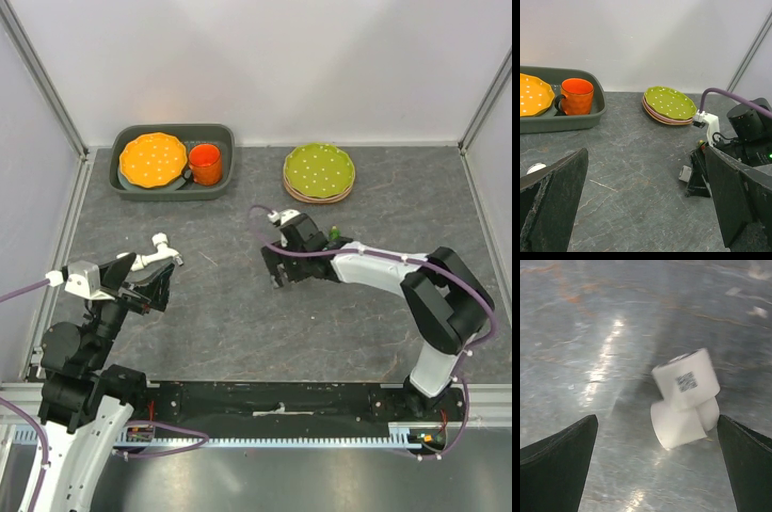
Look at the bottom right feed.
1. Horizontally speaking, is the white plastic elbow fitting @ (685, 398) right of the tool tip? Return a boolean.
true
